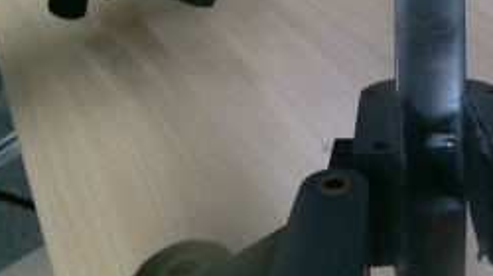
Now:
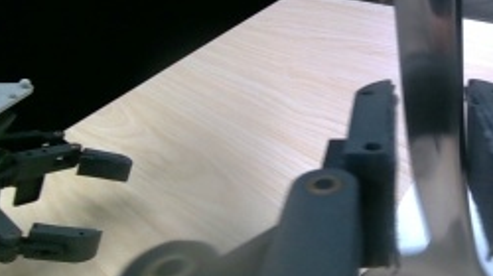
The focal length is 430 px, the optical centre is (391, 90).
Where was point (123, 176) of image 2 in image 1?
out of view
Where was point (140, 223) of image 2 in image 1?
out of view
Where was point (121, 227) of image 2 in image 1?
out of view
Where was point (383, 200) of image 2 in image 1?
on the gripper
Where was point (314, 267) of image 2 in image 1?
on the gripper
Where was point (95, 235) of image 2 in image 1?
out of view
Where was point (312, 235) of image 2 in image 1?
on the gripper
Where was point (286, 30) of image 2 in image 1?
out of view
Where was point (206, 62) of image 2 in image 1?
out of view
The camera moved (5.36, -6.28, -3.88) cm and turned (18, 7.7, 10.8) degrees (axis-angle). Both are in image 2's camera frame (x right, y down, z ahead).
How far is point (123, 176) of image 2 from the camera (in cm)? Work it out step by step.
Same point in image 1: out of view, so can't triangulate
Depth ≈ 37.5 cm
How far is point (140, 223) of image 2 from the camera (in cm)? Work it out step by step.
Same point in image 1: out of view, so can't triangulate
Depth ≈ 37.4 cm
